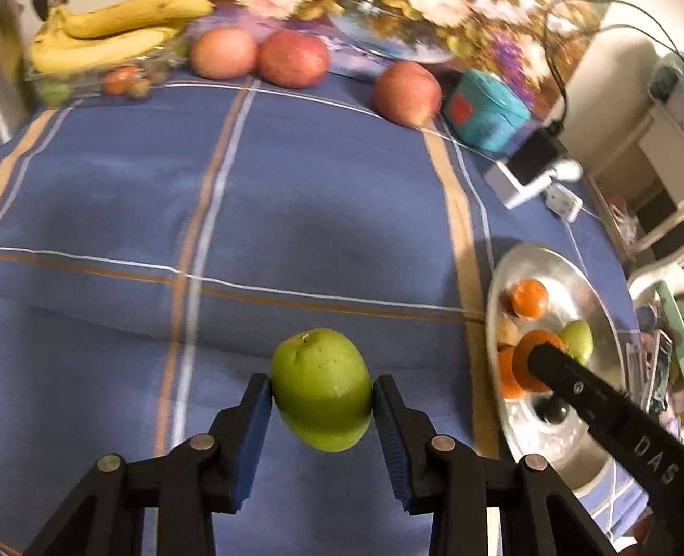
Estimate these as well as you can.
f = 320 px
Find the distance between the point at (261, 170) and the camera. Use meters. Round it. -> 0.24 m
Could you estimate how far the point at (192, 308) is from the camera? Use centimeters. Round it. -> 17 cm
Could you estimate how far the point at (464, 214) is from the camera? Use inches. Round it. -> 11 in
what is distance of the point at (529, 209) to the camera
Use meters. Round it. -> 0.35 m
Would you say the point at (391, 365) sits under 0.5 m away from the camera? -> yep
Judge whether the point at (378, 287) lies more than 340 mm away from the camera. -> nope
